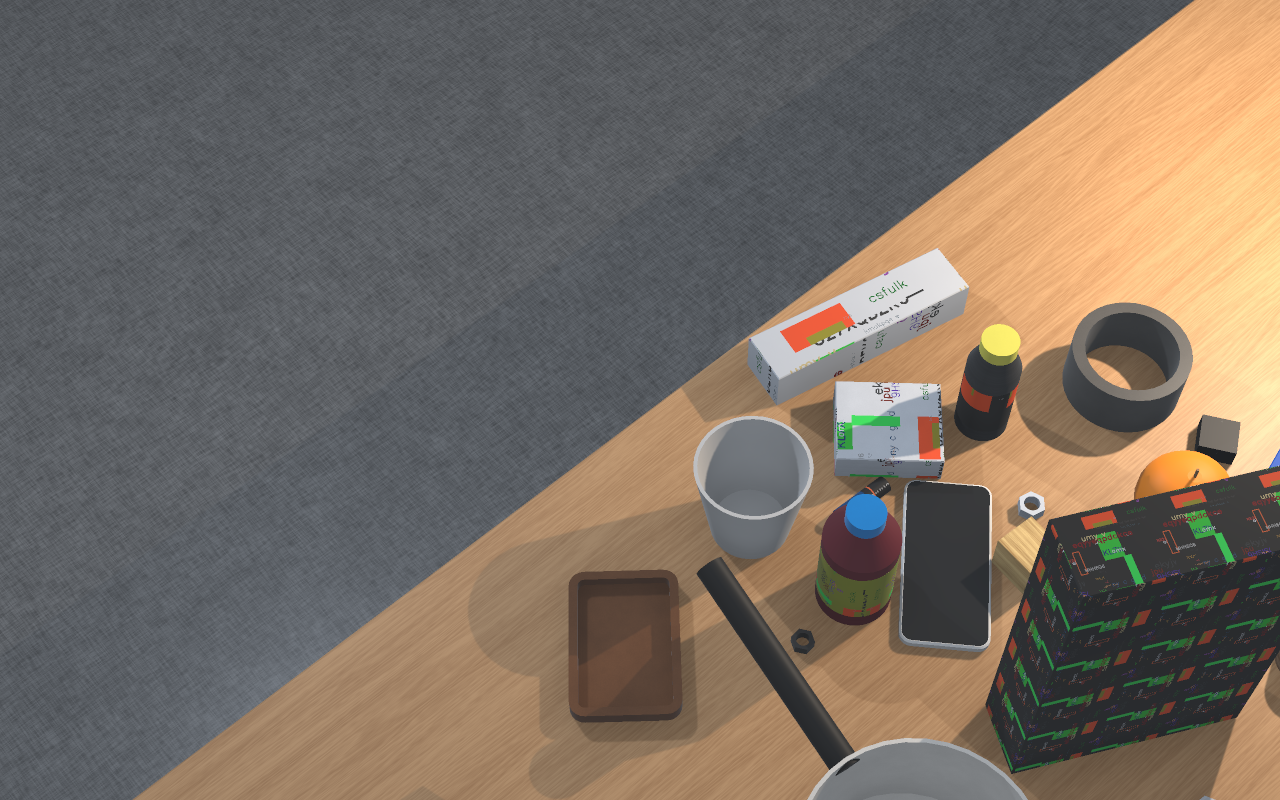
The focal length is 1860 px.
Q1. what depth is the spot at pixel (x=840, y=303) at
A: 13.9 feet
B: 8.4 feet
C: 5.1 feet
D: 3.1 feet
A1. C

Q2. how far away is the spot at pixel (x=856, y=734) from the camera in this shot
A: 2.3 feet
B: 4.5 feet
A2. B

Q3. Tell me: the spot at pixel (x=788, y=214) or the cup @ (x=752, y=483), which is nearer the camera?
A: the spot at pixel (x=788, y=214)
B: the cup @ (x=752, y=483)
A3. B

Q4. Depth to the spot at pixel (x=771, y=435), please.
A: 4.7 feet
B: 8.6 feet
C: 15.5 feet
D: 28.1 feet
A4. A

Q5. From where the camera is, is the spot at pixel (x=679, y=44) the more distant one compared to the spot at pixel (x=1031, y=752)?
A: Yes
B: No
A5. A

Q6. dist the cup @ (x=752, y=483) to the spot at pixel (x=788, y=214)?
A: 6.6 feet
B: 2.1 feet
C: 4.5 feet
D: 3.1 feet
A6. C

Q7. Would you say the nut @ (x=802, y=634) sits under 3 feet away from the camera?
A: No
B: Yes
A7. A

